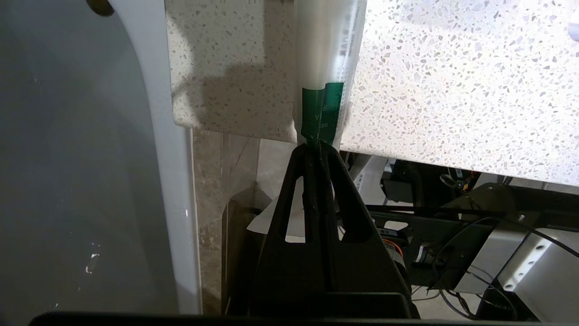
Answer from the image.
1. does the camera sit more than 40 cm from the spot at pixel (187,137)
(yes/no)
yes
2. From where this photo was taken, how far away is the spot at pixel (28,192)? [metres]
approx. 1.224 m
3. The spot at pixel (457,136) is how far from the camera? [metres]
approx. 0.280 m
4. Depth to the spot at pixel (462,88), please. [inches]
approx. 10.1 in
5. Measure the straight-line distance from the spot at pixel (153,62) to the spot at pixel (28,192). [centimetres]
approx. 116.3 cm
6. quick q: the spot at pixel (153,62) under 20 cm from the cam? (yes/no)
no
